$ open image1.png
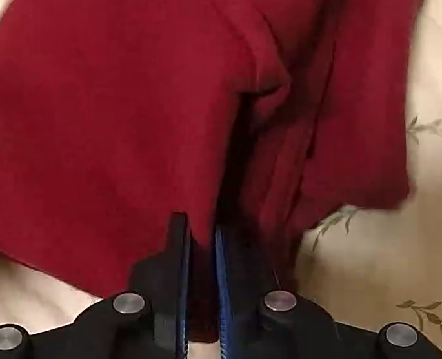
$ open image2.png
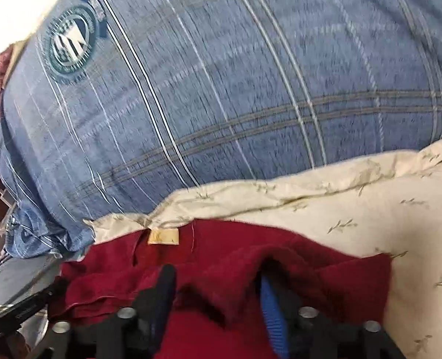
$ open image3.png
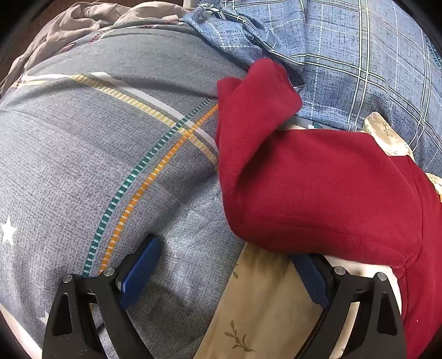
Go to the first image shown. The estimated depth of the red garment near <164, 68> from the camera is 149 mm.
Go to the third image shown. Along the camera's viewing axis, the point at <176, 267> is 106 mm out.
